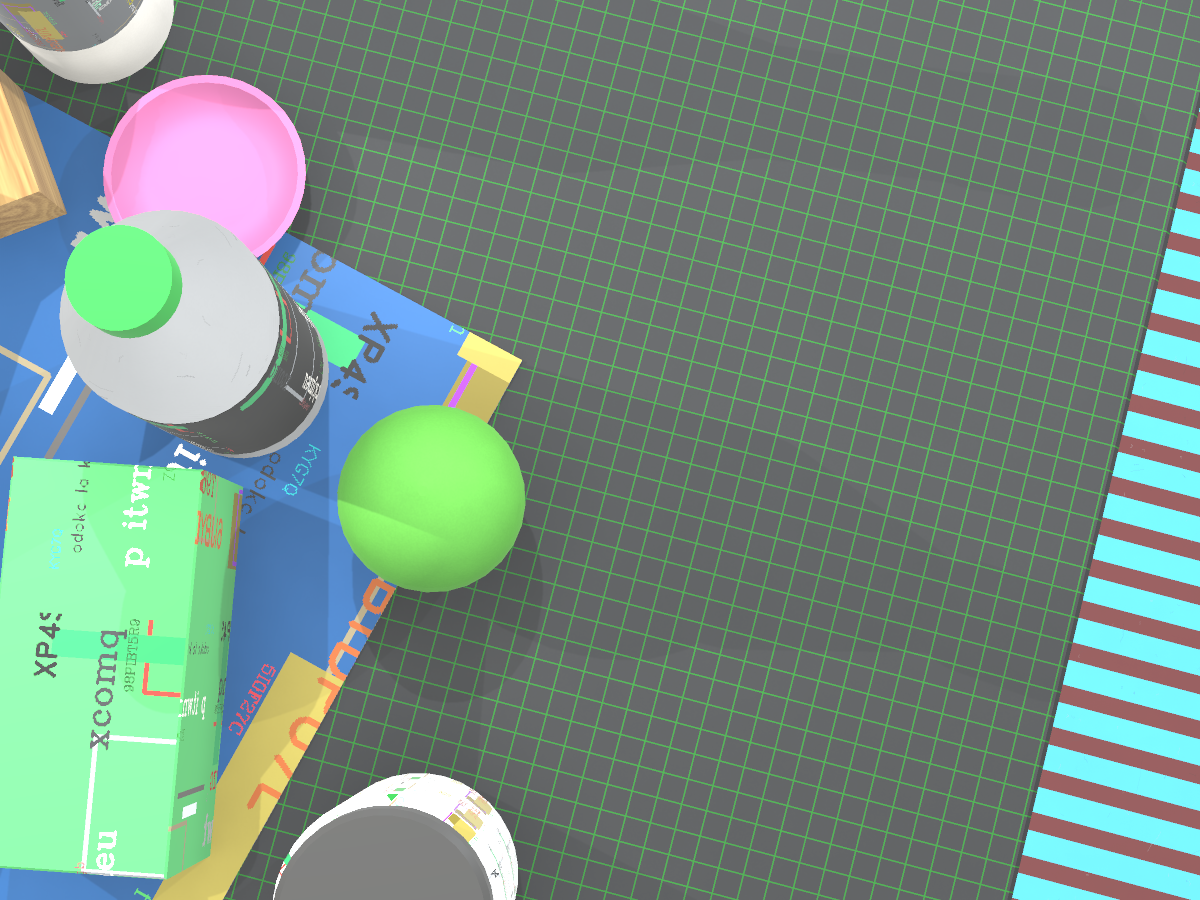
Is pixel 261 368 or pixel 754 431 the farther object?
pixel 754 431

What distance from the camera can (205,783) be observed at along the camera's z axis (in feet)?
2.208

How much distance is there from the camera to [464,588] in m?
0.703

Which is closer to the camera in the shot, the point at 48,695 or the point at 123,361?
the point at 123,361

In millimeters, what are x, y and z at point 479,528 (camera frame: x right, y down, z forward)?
(-41, 27, 645)

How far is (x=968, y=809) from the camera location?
0.695 metres

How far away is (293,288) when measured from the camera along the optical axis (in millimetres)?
713

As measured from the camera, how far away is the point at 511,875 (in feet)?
2.107

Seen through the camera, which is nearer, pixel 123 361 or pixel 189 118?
pixel 123 361

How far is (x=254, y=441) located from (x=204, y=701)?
0.305 feet

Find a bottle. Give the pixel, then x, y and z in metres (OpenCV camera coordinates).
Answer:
(192, 334), at (-0.120, -0.034, 0.554)

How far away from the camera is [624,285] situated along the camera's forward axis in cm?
71.5

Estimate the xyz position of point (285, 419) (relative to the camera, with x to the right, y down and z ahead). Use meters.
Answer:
(-0.111, -0.011, 0.667)

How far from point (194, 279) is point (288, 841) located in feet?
0.788

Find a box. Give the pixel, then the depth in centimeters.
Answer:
[113, 665], 62.7 centimeters

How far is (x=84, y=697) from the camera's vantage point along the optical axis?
0.626 metres

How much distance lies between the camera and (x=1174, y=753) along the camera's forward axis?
1314mm

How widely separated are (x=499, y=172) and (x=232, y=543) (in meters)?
0.172

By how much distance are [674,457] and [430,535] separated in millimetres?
112
